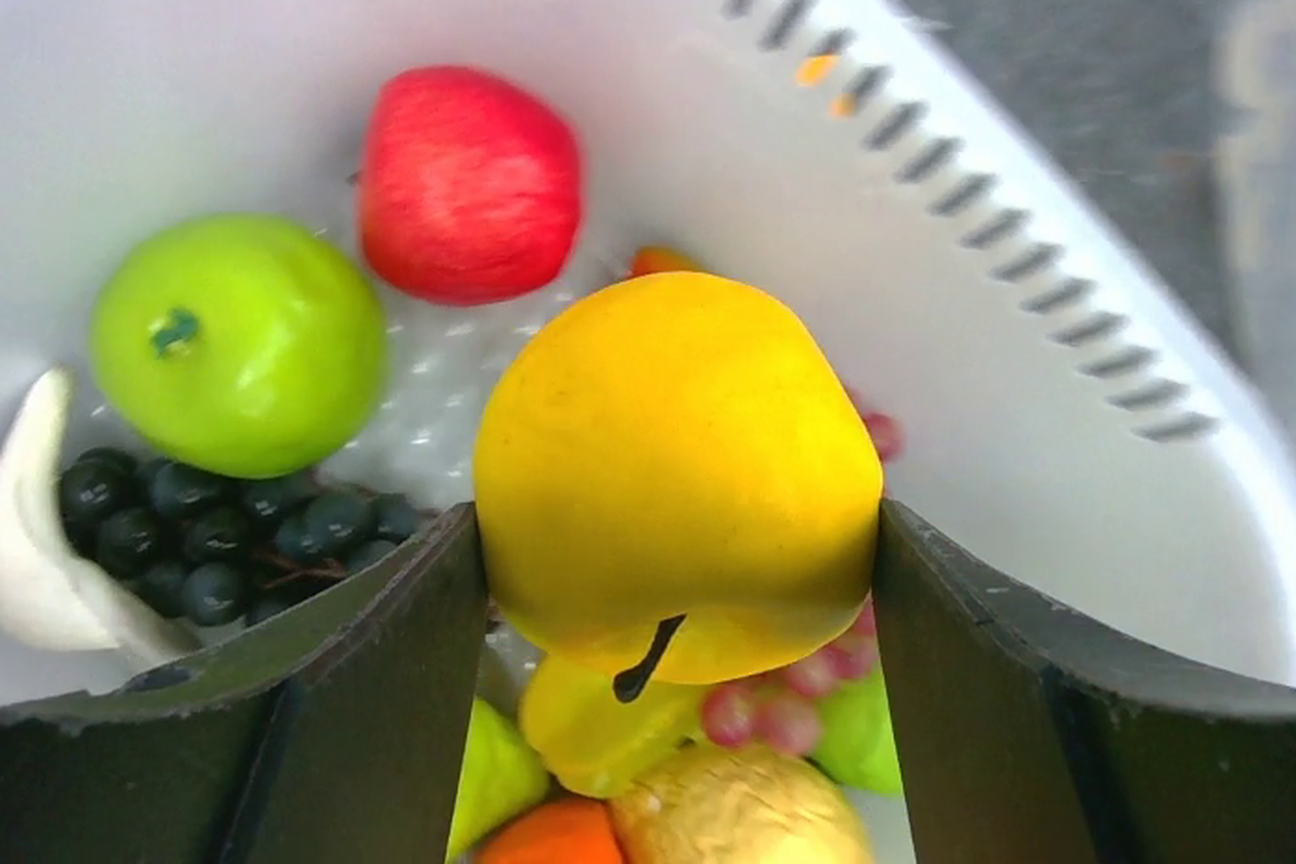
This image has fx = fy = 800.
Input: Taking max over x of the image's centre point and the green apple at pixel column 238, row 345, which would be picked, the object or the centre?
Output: the centre
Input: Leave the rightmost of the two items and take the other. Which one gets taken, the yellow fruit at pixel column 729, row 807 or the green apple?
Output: the green apple
